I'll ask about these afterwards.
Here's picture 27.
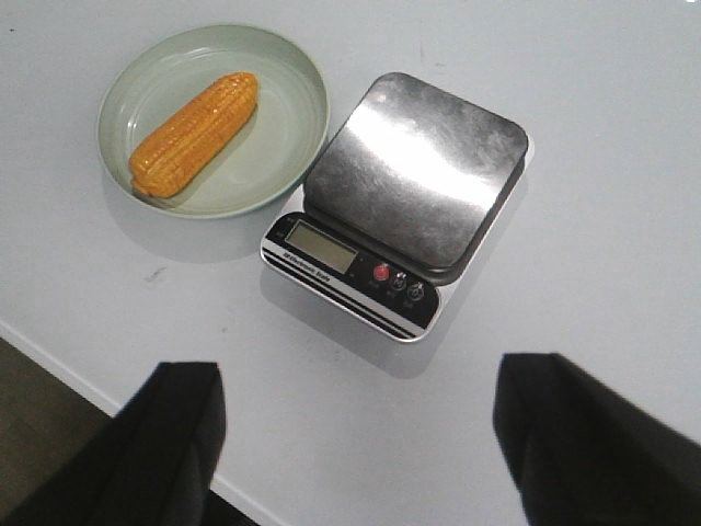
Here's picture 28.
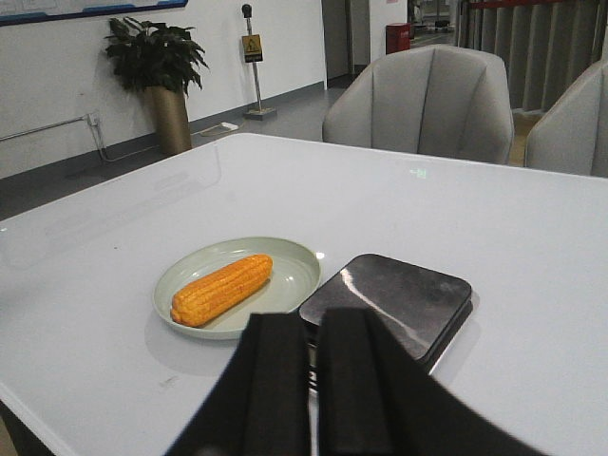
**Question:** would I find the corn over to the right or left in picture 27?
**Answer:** left

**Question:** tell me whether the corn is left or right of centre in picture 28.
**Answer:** left

